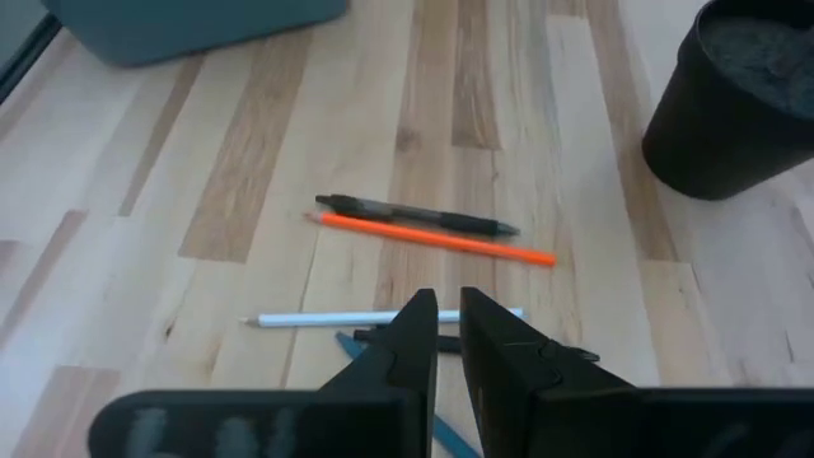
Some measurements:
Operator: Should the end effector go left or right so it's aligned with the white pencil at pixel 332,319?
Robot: left
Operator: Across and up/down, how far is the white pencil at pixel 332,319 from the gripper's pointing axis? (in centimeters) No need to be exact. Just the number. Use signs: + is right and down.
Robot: -6, 8
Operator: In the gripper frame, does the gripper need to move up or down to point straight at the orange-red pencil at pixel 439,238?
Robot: down
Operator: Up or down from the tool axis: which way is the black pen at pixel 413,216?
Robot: down
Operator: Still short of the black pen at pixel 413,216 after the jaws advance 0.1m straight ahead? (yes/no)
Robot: yes
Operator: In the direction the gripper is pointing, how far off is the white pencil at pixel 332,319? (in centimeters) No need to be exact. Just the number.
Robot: 12
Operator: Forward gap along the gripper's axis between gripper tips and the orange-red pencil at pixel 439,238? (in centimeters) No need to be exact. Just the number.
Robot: 17
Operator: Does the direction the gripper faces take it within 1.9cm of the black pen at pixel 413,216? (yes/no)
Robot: no
